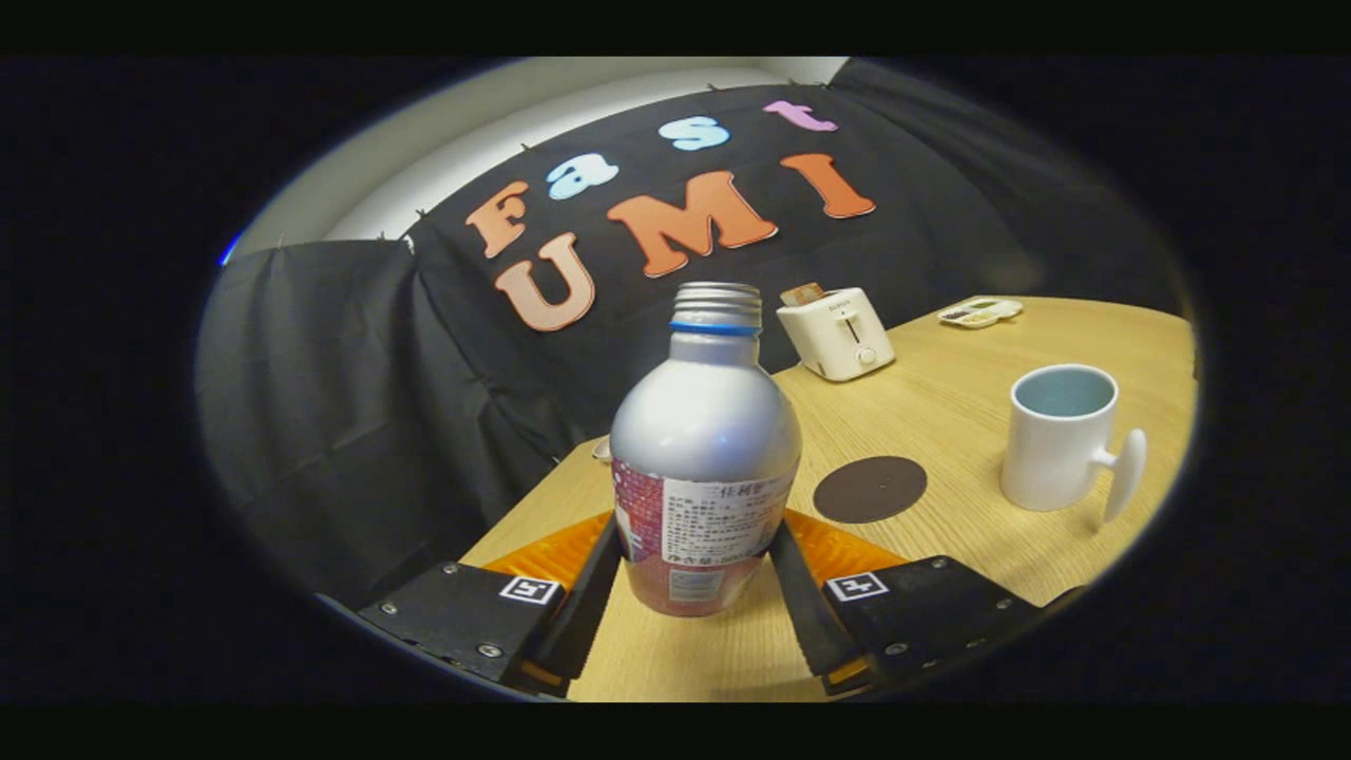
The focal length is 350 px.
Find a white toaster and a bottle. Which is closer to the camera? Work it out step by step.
White toaster: pixel (837, 334), depth ≈ 51.3 cm
Bottle: pixel (705, 436), depth ≈ 9.7 cm
Comparison: 9.7 < 51.3
Closer to the camera: bottle
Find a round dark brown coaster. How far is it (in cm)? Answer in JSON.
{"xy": [870, 489], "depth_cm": 26.7}
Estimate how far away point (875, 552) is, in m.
0.096
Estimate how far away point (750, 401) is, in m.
0.102
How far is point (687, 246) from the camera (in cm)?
83.8
